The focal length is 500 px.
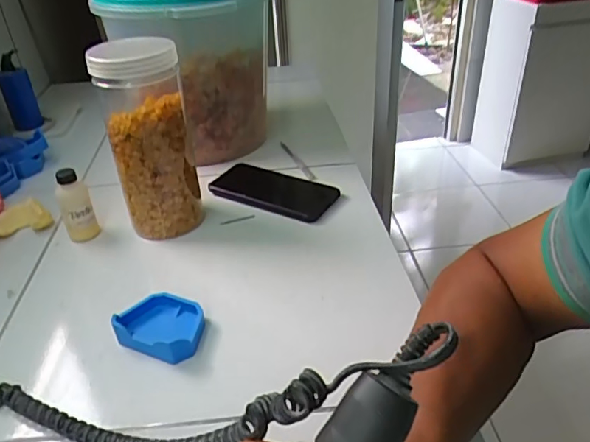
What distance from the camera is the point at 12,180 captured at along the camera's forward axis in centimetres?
70.3

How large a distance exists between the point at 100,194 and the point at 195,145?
0.149 metres

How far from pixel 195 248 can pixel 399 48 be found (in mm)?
1119

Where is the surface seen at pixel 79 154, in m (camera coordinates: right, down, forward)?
(-0.431, -0.133, 0.981)

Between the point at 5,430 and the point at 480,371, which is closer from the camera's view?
the point at 480,371

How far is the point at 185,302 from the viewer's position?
1.537ft

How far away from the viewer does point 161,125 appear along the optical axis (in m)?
0.507

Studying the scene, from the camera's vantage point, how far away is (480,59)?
8.392 feet

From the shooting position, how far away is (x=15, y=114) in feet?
2.808

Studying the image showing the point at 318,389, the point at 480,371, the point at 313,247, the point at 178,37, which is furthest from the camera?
the point at 178,37

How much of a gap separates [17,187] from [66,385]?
0.402 meters

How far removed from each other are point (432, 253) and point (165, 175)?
155.0 centimetres

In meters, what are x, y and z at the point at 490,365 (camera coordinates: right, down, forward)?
(0.138, 0.102, 0.356)

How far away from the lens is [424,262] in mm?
1912

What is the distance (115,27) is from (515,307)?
0.582 meters

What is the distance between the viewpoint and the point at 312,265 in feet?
1.864

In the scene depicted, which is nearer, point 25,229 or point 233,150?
point 25,229

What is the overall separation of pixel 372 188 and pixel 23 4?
42.19 inches

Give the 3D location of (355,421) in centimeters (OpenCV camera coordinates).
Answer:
(2.3, 7.5, 18.6)

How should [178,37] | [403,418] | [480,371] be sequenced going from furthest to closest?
[178,37] > [480,371] > [403,418]

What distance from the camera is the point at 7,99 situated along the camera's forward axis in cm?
84.4

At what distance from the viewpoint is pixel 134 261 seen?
1.844 feet

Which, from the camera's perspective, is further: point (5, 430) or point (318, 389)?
point (5, 430)
